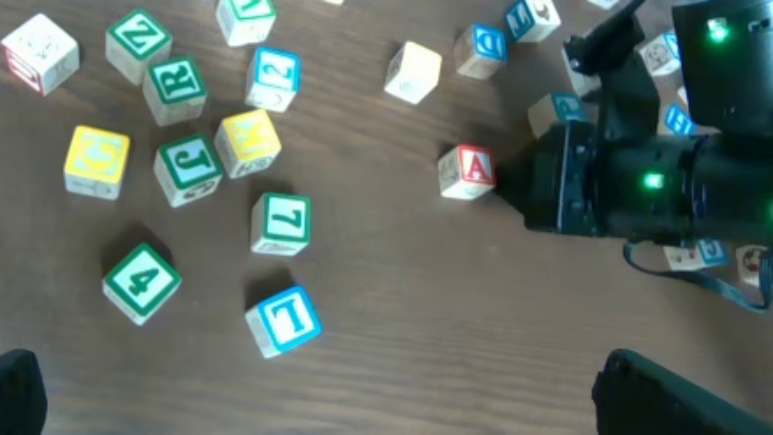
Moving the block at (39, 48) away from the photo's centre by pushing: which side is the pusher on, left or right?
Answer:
right
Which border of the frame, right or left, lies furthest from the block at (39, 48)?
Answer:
right
